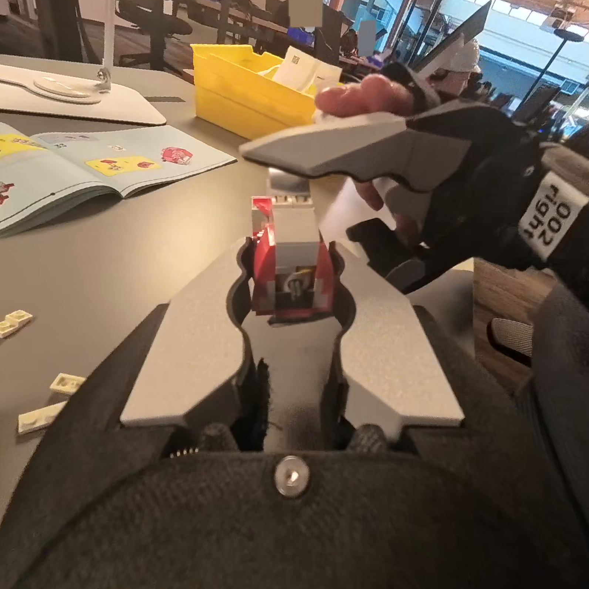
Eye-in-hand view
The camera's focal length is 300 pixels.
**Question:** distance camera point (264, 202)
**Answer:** 14.0 centimeters.

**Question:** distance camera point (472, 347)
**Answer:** 28.4 centimeters.

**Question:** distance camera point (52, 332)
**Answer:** 17.0 centimeters.

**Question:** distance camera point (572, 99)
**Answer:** 466.7 centimeters.

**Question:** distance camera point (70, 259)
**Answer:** 20.8 centimeters.

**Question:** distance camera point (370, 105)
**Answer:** 15.7 centimeters.

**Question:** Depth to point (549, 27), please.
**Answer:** 442.9 centimeters.

